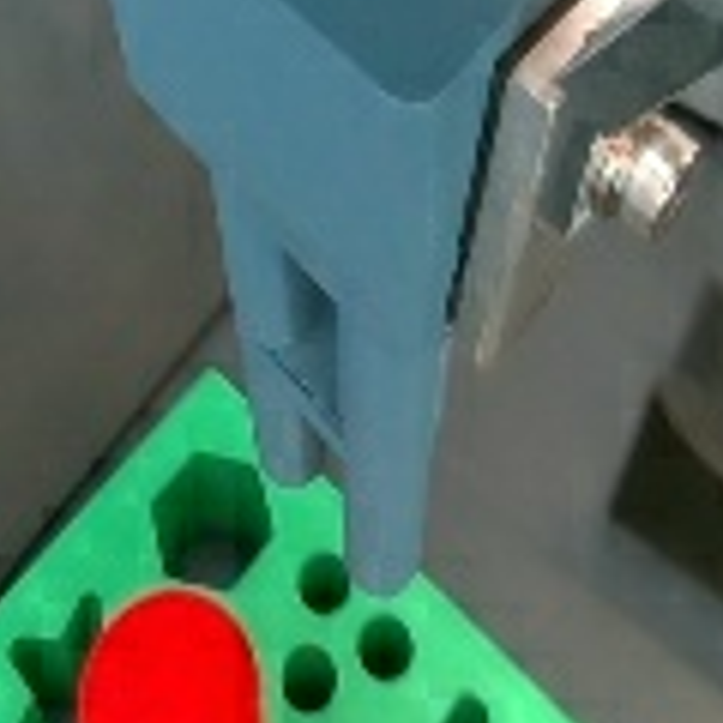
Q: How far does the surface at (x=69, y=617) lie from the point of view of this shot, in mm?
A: 373 millimetres from the camera.
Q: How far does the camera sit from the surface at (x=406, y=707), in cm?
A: It's about 36.5 centimetres away.
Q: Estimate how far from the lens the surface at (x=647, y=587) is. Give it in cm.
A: Looks like 45.2 centimetres.
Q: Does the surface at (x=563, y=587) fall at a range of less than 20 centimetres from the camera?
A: No.
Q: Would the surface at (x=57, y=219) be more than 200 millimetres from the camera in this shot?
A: Yes.
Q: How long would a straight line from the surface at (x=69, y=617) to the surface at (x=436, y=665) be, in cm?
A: About 14.7 centimetres apart.
